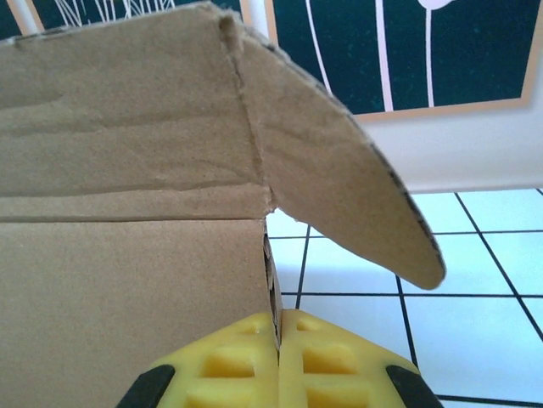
> Depth of pixel (x=484, y=125) from the viewer? Round it. Tell me briefly.
The depth at pixel (x=484, y=125) is 45 centimeters.
> Depth estimate for pixel (x=365, y=108), please. Round it. Use a full sentence.
Relative to the camera, pixel (x=365, y=108) sits at a depth of 47 centimeters.
> So how far away from us is pixel (x=471, y=66) in this picture? Round it. Tell me briefly.
From the lens, pixel (x=471, y=66) is about 42 centimeters away.
> Please determine how far apart pixel (x=484, y=125) and pixel (x=366, y=209) are. Round it. Use a full sentence.
Measured in 3D, the distance from pixel (x=484, y=125) to pixel (x=366, y=209) is 49 centimeters.
> If I'm looking through this camera, how far away is pixel (x=195, y=149)? Round it. Tell me briefly.
The image puts pixel (x=195, y=149) at a depth of 8 centimeters.
> What is the distance between the camera and pixel (x=489, y=178)? Round it. Tell me briefly.
In camera coordinates, pixel (x=489, y=178) has a depth of 48 centimeters.
